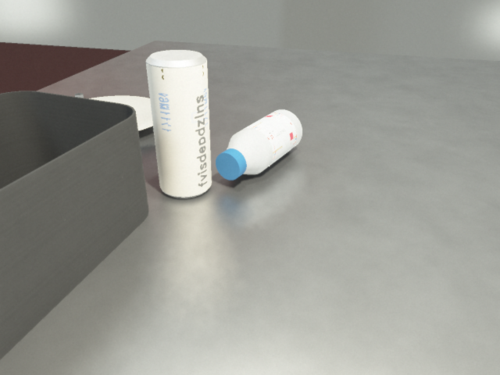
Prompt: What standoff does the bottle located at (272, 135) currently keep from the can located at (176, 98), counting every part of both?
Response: 0.5 cm.

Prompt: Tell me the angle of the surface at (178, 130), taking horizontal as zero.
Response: 90 deg.

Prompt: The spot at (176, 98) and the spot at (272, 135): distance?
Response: 12.6 cm.

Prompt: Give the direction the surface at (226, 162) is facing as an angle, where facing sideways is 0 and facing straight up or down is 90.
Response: 0 deg.

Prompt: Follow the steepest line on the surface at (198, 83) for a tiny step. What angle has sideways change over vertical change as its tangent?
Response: 0 deg.

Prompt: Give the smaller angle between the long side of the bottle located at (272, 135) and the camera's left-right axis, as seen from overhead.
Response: 58 deg.

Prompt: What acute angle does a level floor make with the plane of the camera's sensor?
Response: 60 deg.

